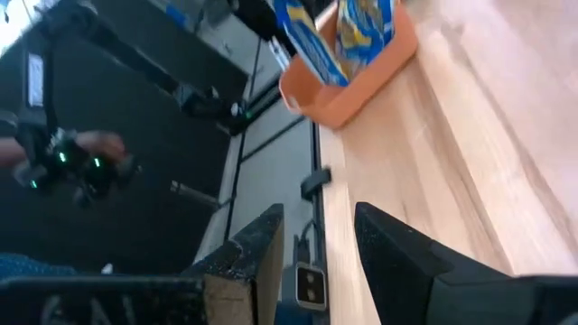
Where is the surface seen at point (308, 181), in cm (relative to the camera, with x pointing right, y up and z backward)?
(2.9, -2.6, -44.9)

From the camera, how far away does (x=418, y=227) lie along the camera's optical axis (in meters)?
0.292

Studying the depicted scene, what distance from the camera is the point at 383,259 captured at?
0.079 metres

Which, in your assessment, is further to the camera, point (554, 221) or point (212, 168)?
point (212, 168)

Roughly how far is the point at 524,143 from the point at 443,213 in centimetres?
9.0

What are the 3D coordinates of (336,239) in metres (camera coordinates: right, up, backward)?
(0.059, -0.094, -0.367)

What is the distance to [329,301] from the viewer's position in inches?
13.19

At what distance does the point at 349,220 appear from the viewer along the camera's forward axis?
1.196 feet

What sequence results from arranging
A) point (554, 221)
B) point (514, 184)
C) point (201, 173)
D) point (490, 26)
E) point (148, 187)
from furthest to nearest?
point (201, 173), point (148, 187), point (490, 26), point (514, 184), point (554, 221)

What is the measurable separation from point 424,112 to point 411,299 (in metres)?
0.323

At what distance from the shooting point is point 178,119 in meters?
2.762

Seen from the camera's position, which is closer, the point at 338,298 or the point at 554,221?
the point at 554,221

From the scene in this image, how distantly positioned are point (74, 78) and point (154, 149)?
81.3cm

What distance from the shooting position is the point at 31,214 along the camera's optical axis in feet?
6.127

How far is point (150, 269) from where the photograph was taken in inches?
86.68

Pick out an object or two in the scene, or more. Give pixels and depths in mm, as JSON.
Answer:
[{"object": "orange tray", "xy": [362, 86], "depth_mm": 397}]

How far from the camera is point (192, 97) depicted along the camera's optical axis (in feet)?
2.180
